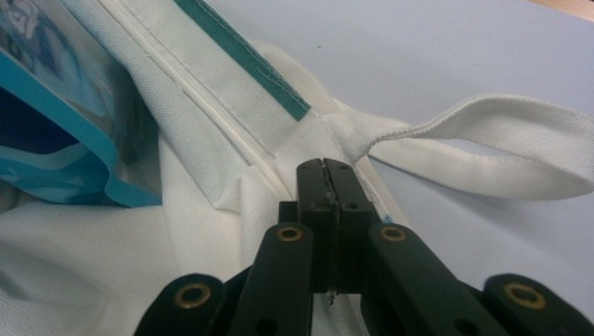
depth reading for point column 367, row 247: 7.2 cm
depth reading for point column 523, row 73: 19.7 cm
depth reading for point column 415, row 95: 19.6 cm
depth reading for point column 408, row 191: 16.3 cm
